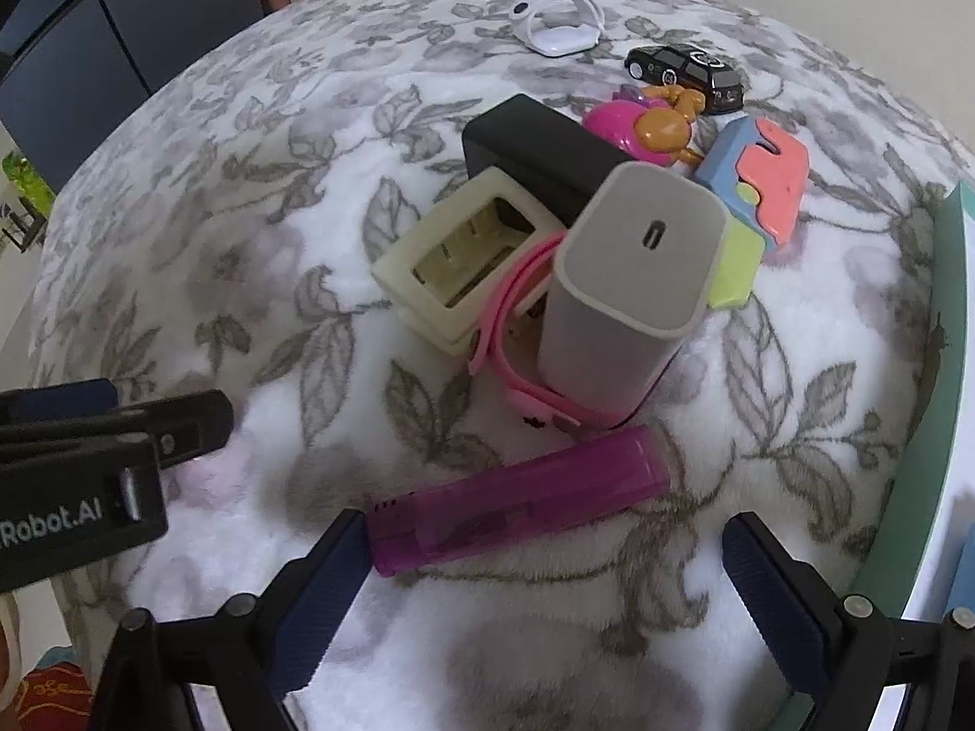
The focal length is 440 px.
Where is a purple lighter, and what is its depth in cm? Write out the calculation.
Pixel: (519, 497)
Edge pixels: (506, 466), (529, 538)
Apparent span = √((529 − 506)² + (538 − 466)²) = 76 px
Physical span ≈ 1.9 cm
Depth = focal length × physical span / apparent span = 440 × 1.9 / 76 = 11.0 cm
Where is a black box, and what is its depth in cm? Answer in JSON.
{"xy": [537, 154], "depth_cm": 11.4}
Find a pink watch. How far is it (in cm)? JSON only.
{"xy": [529, 384], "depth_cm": 10.4}
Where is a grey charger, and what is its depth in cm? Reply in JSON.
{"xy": [625, 284], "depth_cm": 7.1}
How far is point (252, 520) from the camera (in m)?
0.112
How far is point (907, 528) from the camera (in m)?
0.087
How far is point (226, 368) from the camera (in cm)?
13.2
